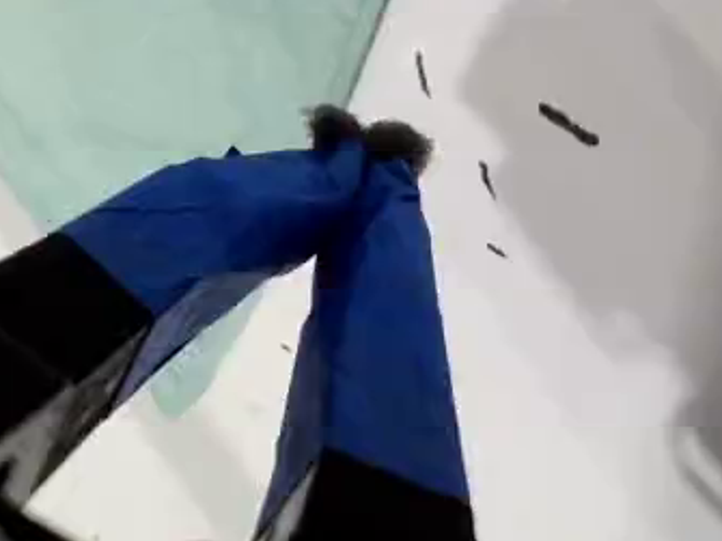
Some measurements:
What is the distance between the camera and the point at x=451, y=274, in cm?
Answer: About 27.2 centimetres.
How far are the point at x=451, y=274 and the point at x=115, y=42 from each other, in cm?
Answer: About 15.4 centimetres.
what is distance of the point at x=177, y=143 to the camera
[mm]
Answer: About 339 millimetres.
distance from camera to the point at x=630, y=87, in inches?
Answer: About 9.0 inches.
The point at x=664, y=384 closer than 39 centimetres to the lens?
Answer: Yes.
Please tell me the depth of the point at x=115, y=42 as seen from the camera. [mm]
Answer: About 351 millimetres.
